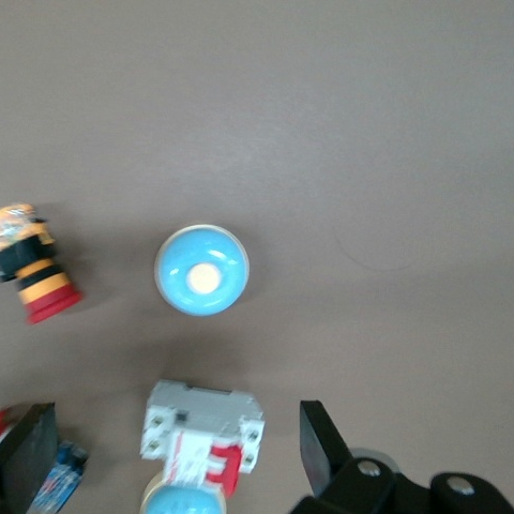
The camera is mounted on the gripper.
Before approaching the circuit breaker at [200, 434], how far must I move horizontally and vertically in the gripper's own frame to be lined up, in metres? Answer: Right by 0.01 m, then down by 0.06 m.
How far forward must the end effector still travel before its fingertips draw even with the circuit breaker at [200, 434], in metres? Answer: About 0.08 m.
